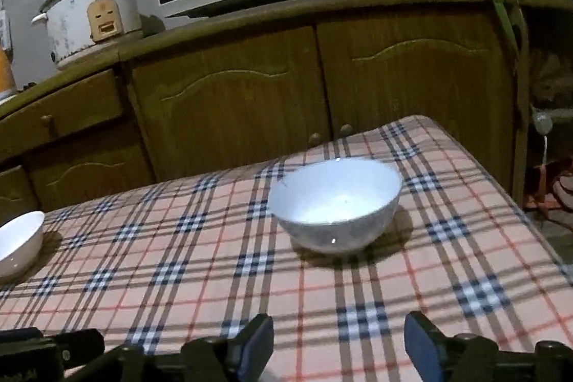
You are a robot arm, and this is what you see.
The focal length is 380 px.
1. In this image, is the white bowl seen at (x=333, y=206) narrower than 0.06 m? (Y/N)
N
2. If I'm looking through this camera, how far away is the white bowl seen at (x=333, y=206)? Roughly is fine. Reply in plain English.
The image puts the white bowl seen at (x=333, y=206) at a depth of 0.41 m.
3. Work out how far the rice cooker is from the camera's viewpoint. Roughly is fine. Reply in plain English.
The rice cooker appears at a camera distance of 0.67 m.
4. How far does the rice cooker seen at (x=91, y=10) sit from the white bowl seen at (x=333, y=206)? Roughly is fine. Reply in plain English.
Measured in 3D, the distance from the white bowl seen at (x=333, y=206) to the rice cooker seen at (x=91, y=10) is 0.82 m.
